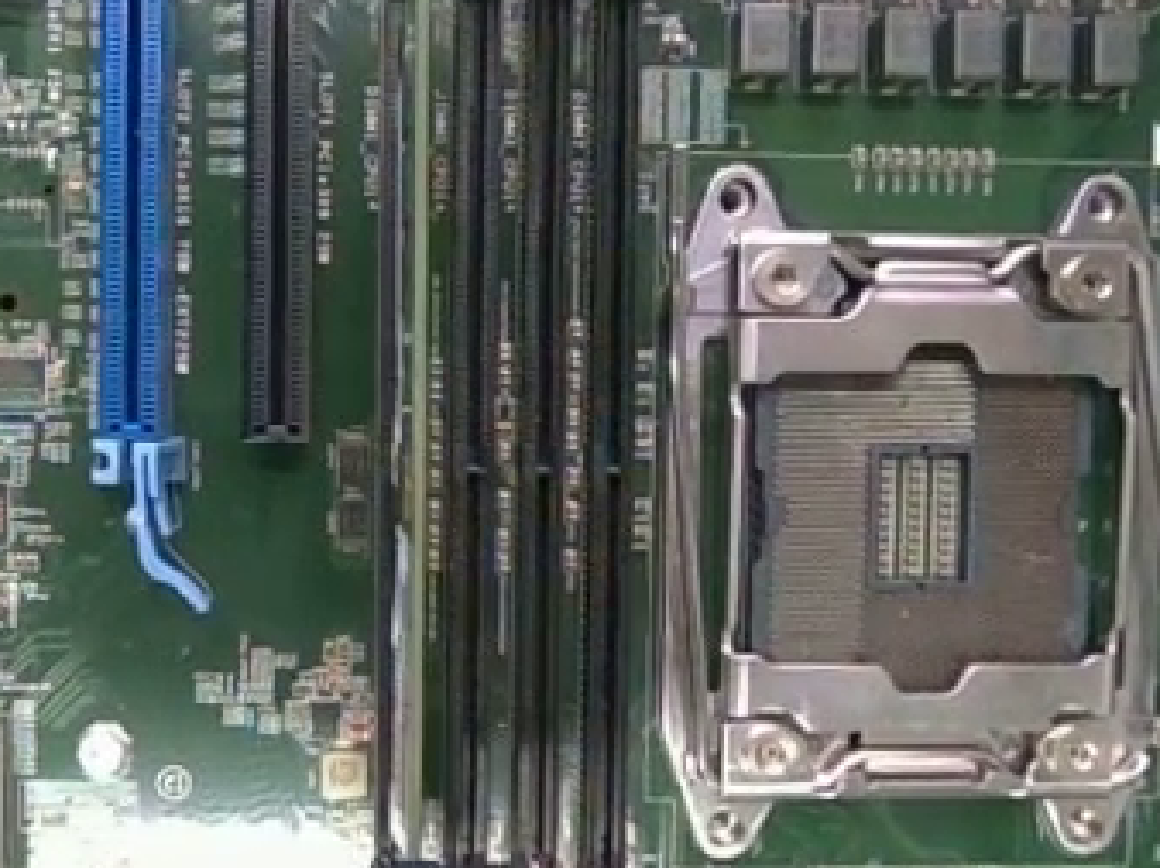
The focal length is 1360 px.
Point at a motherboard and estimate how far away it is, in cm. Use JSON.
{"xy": [60, 780], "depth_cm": 20.0}
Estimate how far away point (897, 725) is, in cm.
19.9
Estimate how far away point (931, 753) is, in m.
0.20
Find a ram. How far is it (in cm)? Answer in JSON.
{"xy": [403, 403], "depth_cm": 19.8}
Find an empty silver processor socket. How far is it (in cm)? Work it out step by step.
Pixel: (918, 509)
Opposite edges: (926, 239), (931, 799)
Size in pixels = sqrt((931 - 926)**2 + (799 - 239)**2) = 560 px
Real size ~ 8.3 cm
Depth = focal length * real size / size in pixels = 1360 * 8.3 / 560 = 20.2 cm
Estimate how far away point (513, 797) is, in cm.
20.0
